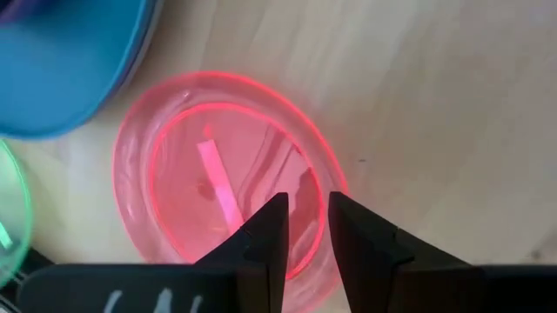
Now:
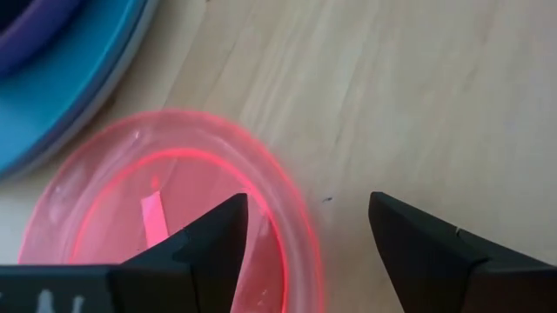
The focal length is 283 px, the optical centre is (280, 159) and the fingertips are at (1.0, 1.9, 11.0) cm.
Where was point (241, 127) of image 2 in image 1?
[279, 90]
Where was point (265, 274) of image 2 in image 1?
[306, 209]
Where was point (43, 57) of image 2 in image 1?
out of view
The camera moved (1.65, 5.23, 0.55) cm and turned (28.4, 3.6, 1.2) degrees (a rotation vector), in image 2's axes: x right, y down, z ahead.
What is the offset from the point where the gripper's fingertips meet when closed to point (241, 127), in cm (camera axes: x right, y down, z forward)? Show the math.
Same point in image 1: (279, 90)
Lens distortion: small
Without the rotation = (279, 90) rotated by (-28.4, -3.6, -1.2) degrees = (261, 234)
Parallax in y = 234 − 127 = 107 px
Pixels from centre = 234 − 159 = 75 px
Depth = (focal length × move down − pixels from centre × move ahead) / parallax = (283 × 5.23 − 75 × 0.55) / 107 = (1480.09 − 41.25) / 107 = 1438.84 / 107 = 13.4 cm
Right of the camera = (x − centre x) × depth / focal length = (241 − 280) × 13.4 / 283 = -1.8 cm
Down from the camera = (y − centre y) × depth / focal length = (127 − 159) × 13.4 / 283 = -1.5 cm
Offset = (right, down, depth) − fingertips = (-1.8, -1.5, 13.4) − (1.0, 1.9, 11.0) = (-2.8, -3.4, 2.4) cm
If I closed now, would that point be between the fingertips? no
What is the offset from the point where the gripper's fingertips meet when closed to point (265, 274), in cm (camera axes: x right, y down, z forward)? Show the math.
Same point in image 1: (306, 209)
Lens distortion: small
Without the rotation = (306, 209) rotated by (-28.4, -3.6, -1.2) degrees = (295, 382)
Parallax in y = 382 − 274 = 108 px
Pixels from centre = 382 − 159 = 223 px
Depth = (focal length × move down − pixels from centre × move ahead) / parallax = (283 × 5.23 − 223 × 0.55) / 108 = (1480.09 − 122.65) / 108 = 1357.44 / 108 = 12.6 cm
Right of the camera = (x − centre x) × depth / focal length = (265 − 280) × 12.6 / 283 = -0.7 cm
Down from the camera = (y − centre y) × depth / focal length = (274 − 159) × 12.6 / 283 = 5.1 cm
Offset = (right, down, depth) − fingertips = (-0.7, 5.1, 12.6) − (1.0, 1.9, 11.0) = (-1.7, 3.2, 1.6) cm
If I closed now, would that point be between the fingertips? no
